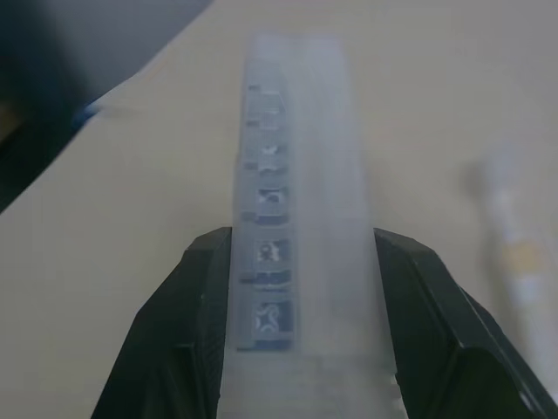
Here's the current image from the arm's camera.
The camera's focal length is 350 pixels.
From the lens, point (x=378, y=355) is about 7.9 cm away.
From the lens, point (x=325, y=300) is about 8.5 cm away.
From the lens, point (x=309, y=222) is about 9.7 cm away.
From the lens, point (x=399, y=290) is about 7.6 cm away.
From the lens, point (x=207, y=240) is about 8.5 cm away.
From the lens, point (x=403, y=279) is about 7.5 cm away.
